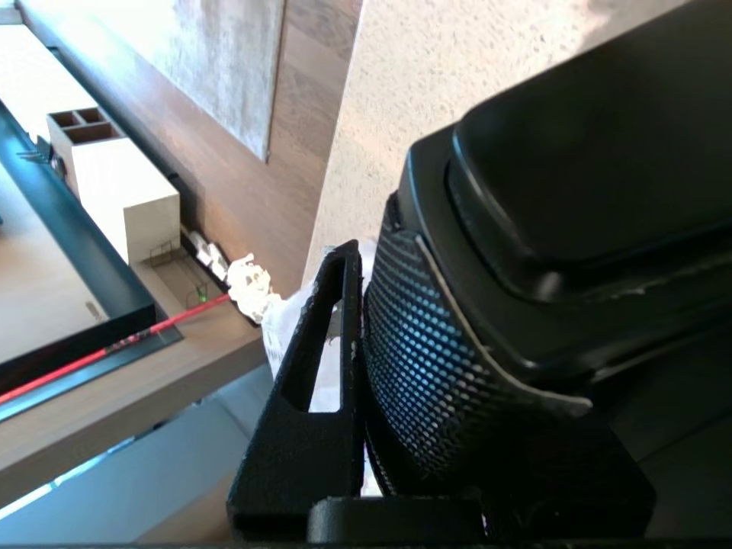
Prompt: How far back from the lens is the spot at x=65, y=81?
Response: 3.10 meters

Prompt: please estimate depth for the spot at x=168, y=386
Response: 2.27 meters

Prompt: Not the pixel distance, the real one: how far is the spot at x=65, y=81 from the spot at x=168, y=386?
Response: 2.18 meters

